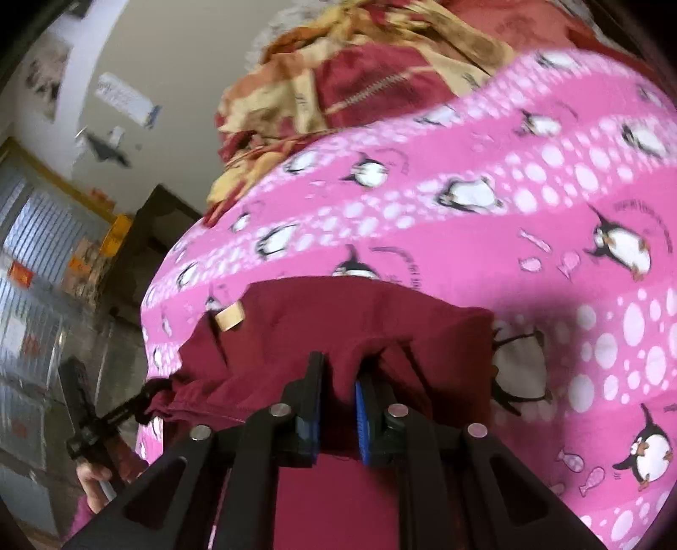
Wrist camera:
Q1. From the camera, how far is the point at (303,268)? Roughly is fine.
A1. Around 21cm.

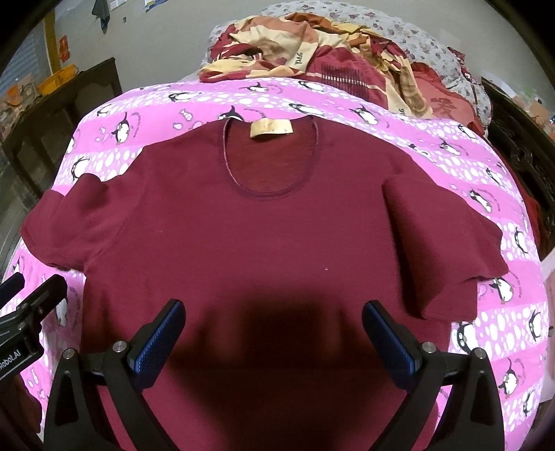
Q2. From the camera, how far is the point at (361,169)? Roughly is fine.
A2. Around 20cm.

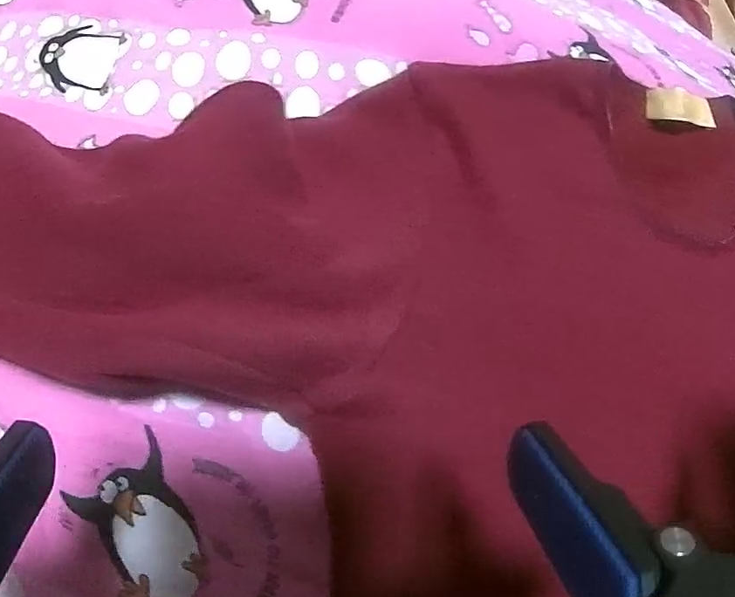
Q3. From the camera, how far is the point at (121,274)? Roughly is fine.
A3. Around 17cm.

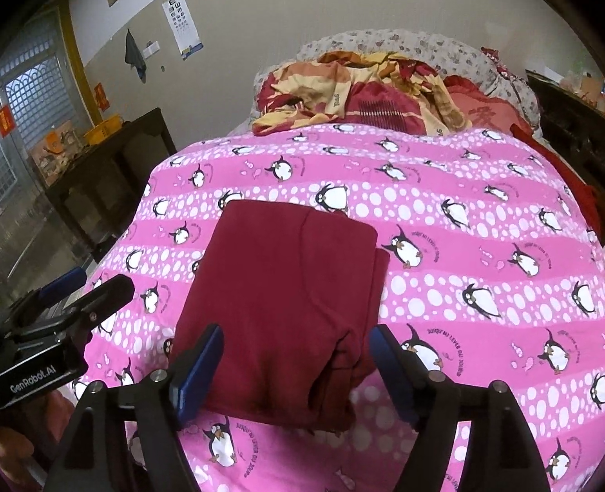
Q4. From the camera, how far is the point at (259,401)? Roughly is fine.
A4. Around 17cm.

